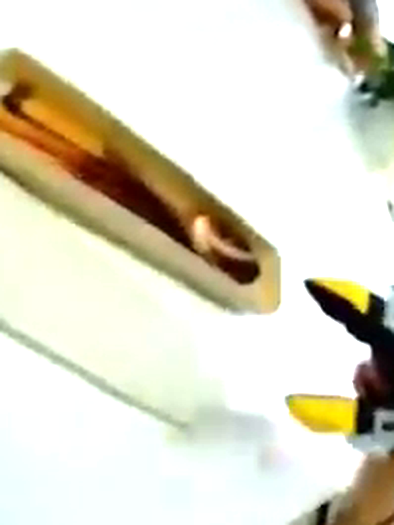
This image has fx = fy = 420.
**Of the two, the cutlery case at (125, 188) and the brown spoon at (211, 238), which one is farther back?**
the brown spoon

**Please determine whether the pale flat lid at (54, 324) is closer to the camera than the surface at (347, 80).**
yes

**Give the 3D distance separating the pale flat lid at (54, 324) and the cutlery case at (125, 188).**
7.9cm

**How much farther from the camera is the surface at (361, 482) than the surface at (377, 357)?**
5.9cm

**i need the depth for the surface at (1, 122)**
16.0cm

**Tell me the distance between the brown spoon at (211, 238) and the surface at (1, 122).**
13.9cm

